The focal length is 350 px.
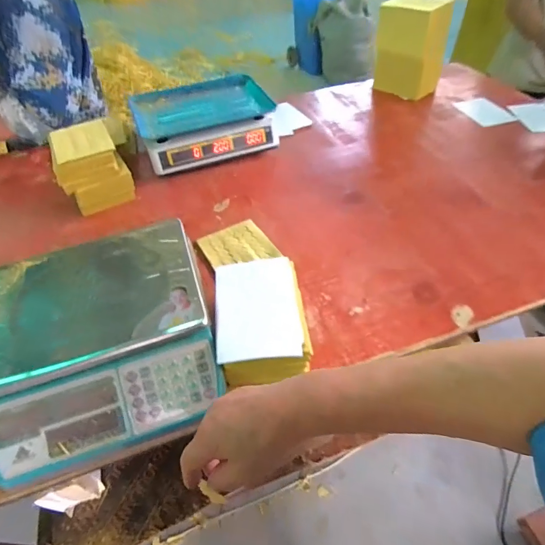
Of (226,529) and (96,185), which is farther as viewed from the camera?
(226,529)

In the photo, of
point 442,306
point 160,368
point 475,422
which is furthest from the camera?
point 442,306

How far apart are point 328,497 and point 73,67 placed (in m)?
1.47

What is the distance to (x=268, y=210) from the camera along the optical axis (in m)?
0.77

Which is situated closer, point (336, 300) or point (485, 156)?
point (336, 300)

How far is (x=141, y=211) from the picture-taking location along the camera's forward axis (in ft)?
2.53

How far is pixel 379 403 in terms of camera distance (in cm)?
24.8

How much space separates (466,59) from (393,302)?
2.34 m

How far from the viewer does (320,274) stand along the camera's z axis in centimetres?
63.8

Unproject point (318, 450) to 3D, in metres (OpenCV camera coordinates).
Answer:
(0.121, 0.472, 0.932)

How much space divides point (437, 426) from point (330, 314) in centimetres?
35.6

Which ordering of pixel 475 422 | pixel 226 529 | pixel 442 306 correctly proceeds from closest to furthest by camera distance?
pixel 475 422
pixel 442 306
pixel 226 529

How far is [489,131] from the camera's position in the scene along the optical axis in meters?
0.92

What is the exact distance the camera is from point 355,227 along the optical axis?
0.72m

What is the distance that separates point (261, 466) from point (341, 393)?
3.40 inches

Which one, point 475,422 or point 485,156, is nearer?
point 475,422

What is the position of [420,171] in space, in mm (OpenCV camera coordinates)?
(344, -234, 818)

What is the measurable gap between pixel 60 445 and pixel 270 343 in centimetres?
28.5

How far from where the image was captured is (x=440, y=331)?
0.55 meters

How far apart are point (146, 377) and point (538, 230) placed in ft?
2.40

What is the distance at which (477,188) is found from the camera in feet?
2.47

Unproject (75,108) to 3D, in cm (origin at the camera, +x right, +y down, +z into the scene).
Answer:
(-53.0, -44.1, 94.5)

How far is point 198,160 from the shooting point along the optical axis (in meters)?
0.84
